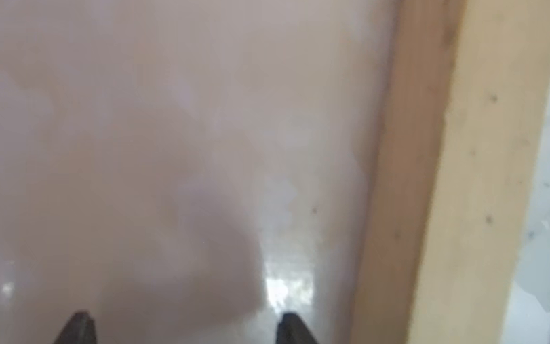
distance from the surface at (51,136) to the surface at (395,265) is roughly 7.5 cm
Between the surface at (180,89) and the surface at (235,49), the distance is 1.4 cm.
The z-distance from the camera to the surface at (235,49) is 9.4 cm.
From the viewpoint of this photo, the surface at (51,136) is 8.8 cm away.
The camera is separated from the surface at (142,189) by 9.7 cm.
